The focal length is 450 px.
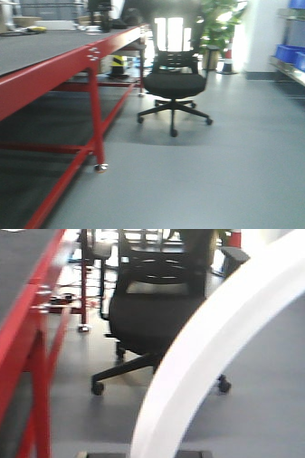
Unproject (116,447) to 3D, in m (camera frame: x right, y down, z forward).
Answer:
(-0.137, 0.395, 1.692)

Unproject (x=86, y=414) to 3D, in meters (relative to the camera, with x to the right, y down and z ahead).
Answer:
(-0.276, 0.296, 1.870)

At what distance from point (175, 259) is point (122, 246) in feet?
0.795

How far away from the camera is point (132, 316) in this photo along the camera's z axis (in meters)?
1.805

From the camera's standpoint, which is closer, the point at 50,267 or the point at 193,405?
the point at 193,405

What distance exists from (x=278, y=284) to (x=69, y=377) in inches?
82.12

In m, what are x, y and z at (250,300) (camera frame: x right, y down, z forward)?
(0.018, -0.008, 0.084)

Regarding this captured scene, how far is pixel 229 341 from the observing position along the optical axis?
0.086 metres

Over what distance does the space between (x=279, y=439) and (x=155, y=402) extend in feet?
5.997

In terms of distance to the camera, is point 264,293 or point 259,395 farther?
point 259,395

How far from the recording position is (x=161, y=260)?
79.53 inches

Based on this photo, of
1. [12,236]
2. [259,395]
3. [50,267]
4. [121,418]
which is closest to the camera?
[50,267]

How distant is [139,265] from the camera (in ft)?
6.639

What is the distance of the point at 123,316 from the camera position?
1.798m

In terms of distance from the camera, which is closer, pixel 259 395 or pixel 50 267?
pixel 50 267

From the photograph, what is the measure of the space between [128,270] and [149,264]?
3.85 inches

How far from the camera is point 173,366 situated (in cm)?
9.3

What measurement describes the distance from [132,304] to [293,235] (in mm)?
1836

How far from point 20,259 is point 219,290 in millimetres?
1210

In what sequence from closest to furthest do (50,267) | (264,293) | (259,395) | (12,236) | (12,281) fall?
(264,293)
(12,281)
(50,267)
(12,236)
(259,395)

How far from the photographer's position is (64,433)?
1752mm

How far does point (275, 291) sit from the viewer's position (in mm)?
83

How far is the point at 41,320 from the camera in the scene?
1084mm
